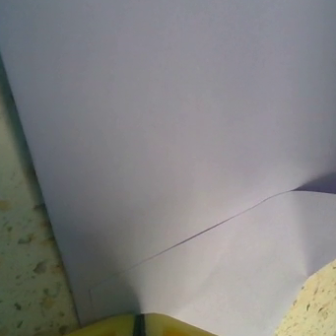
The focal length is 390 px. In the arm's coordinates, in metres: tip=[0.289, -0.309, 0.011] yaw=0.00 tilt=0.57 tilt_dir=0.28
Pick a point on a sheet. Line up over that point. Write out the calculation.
Sheet: at (212, 104)
Spot straight below the gripper: (136, 330)
Gap right in the image ≈ 0.019 m
Gap up in the image ≈ 0.054 m
Image right, in the arm's axes = (cos(yaw), sin(yaw)) = (cos(0.00), sin(0.00)) = (1.000, 0.000)
Image up, in the arm's axes = (-sin(yaw), cos(yaw)) = (0.000, 1.000)
Move = gap right * image right + gap up * image up = 0.019 * (1.000, 0.000) + 0.054 * (0.000, 1.000) = (0.019, 0.054) m
Goal = tip + move = (0.289, -0.309) + (0.019, 0.054) = (0.308, -0.255) m
Length of the move = sqrt(0.019^2 + 0.054^2) = 0.057 m
Lined up before moving (within 0.02 m)? 0.057 >= 0.02, so no
